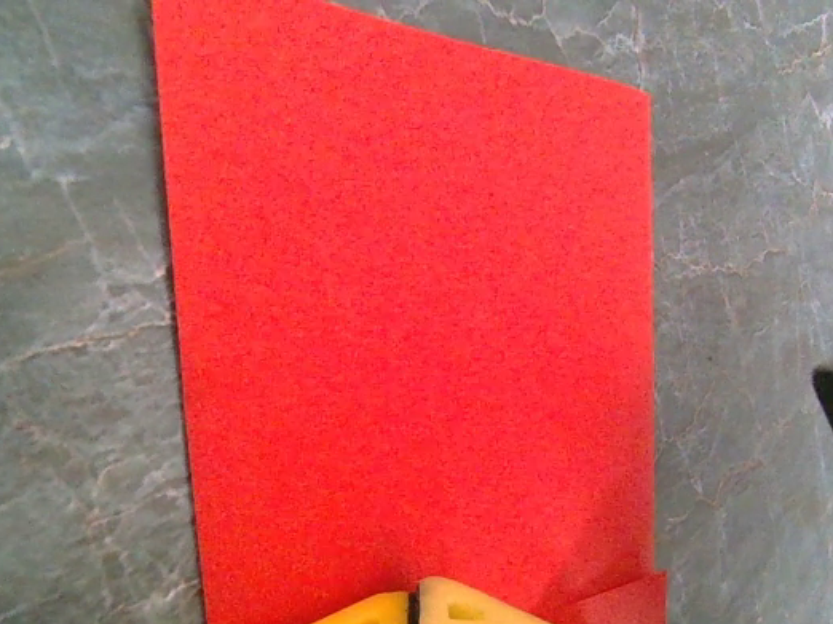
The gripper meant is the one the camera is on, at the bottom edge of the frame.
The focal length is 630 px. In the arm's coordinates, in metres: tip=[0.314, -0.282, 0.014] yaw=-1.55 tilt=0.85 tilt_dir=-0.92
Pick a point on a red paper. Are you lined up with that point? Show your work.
Red paper: at (412, 208)
Spot straight below the gripper: (413, 612)
Gap right in the picture: about -0.001 m
Gap up in the picture: about 0.061 m
Picture right, in the arm's axes = (cos(yaw), sin(yaw)) = (cos(-1.55), sin(-1.55)) = (0.021, -1.000)
Picture up, in the arm's axes = (-sin(yaw), cos(yaw)) = (1.000, 0.021)
Move = gap right * picture right + gap up * picture up = -0.001 * (0.021, -1.000) + 0.061 * (1.000, 0.021) = (0.061, 0.002) m
Goal = tip + move = (0.314, -0.282) + (0.061, 0.002) = (0.375, -0.280) m
Length of the move = sqrt(0.061^2 + 0.002^2) = 0.061 m
Lined up (within 0.02 m)? 0.061 >= 0.02, so no
